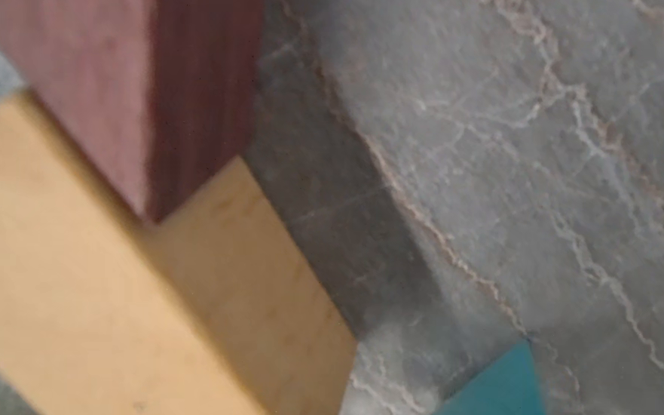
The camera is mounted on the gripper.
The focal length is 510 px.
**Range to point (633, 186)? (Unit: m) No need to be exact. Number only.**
0.08

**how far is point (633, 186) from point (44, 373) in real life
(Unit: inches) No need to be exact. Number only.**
4

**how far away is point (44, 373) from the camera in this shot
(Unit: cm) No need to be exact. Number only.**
8

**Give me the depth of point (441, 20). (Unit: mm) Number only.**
76

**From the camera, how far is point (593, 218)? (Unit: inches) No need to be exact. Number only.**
3

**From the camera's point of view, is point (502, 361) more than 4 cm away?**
yes

